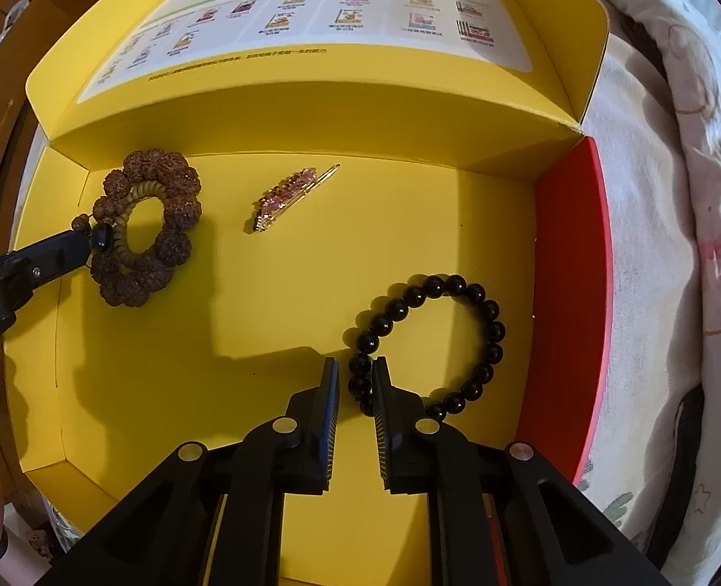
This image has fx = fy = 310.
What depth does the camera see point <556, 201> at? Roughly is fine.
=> 12 cm
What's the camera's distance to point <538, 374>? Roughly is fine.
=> 12 cm
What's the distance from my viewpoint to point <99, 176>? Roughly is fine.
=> 16 cm
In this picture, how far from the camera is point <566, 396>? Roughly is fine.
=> 10 cm
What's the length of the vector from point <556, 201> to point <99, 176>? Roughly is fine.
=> 30 cm
